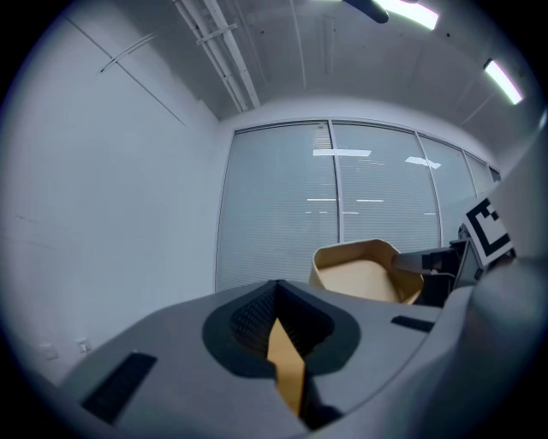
Operator: How far is pixel [394, 225] from me, looking through this camera?
Robot: ~821mm
Operator: I'd like to know the distance between pixel [199, 267] and pixel [382, 179].
Robot: ~1780mm
Operator: How far away does pixel [200, 153] sit from the point where this was shot?
Robot: ~1082mm
Operator: Need depth of pixel [382, 179] from the camera.
Robot: ~890mm
